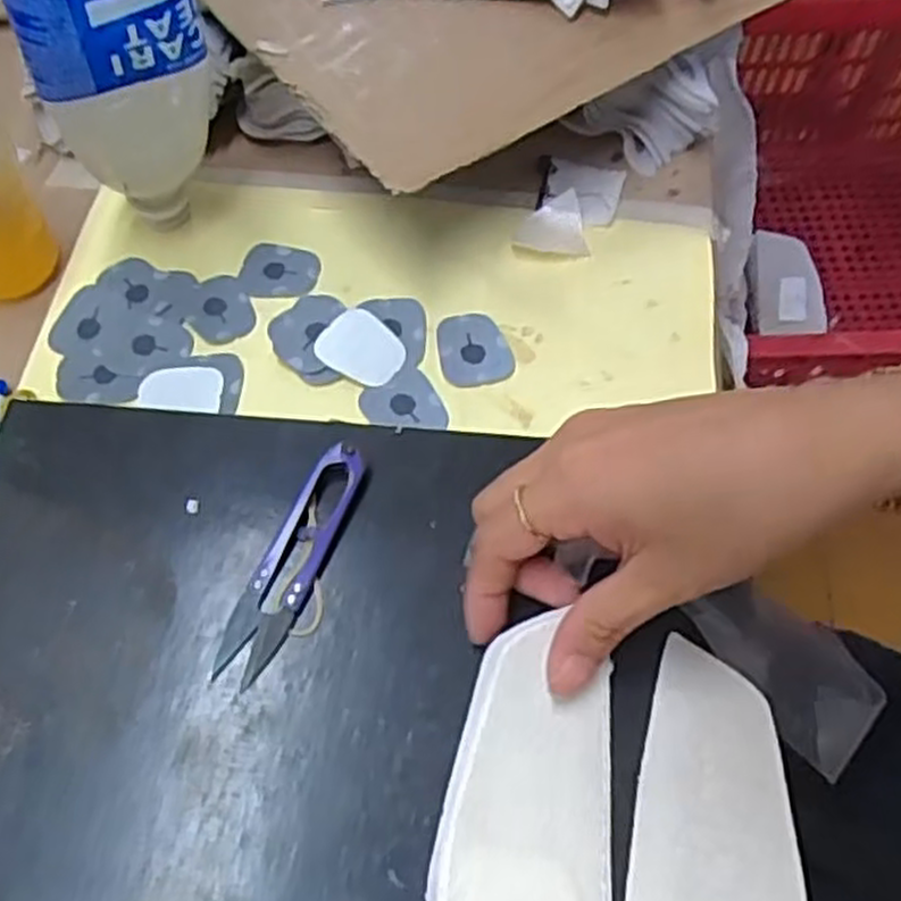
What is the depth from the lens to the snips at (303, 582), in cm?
33.4
